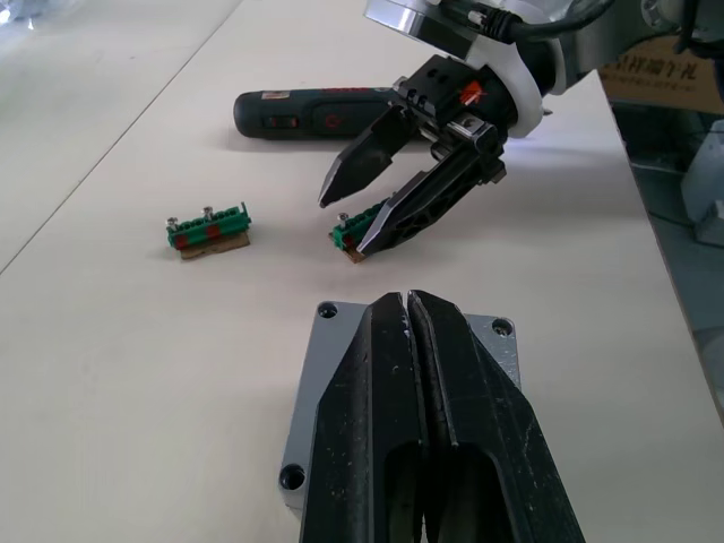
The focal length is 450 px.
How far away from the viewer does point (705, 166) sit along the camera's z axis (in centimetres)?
110.8

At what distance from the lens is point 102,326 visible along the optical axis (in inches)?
9.40

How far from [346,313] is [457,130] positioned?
113 mm

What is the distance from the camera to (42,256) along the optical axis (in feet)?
0.90

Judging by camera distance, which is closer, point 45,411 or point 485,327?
point 485,327

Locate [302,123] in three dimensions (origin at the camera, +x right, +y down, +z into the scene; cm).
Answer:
(-4.2, -10.6, 32.0)

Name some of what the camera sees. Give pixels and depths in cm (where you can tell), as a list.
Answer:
- lid (322, 371)
- electric screwdriver (316, 110): 31.4 cm

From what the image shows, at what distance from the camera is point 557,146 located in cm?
32.9

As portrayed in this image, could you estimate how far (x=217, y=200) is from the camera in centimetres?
30.0

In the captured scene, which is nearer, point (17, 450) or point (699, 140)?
point (17, 450)

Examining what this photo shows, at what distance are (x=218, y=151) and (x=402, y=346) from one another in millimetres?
307

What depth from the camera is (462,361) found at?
0.07m

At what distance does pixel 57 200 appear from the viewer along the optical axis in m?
0.31

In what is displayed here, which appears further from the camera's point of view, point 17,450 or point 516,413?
point 17,450

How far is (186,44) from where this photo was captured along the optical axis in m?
0.46

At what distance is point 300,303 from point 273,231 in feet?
0.20

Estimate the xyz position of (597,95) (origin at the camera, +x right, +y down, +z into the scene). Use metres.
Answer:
(0.198, -0.147, 0.369)
